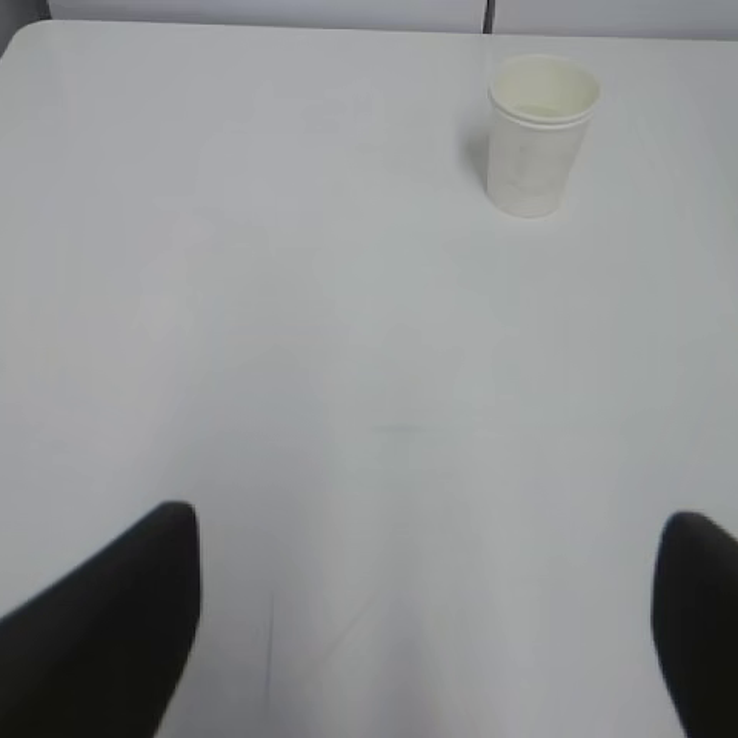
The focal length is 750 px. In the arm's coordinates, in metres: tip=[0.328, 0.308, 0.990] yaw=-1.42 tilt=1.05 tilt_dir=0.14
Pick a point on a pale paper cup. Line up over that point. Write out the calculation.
Pale paper cup: at (540, 136)
Going straight down, the gripper lands: below the image
Error right in the image ≈ 0.069 m
Error up in the image ≈ 0.330 m
Image right, in the arm's axes = (cos(yaw), sin(yaw)) = (cos(-1.42), sin(-1.42)) = (0.150, -0.989)
Image up, in the arm's axes = (-sin(yaw), cos(yaw)) = (0.989, 0.150)
Move = error right × image right + error up × image up = 0.069 × (0.150, -0.989) + 0.330 × (0.989, 0.150) = (0.337, -0.019) m
Goal = tip + move = (0.328, 0.308) + (0.337, -0.019) = (0.665, 0.289) m
Distance to move = √(0.337² + (-0.019)²) = 0.338 m
Already lined up (within 0.02 m)? 0.338 ≥ 0.02, so no
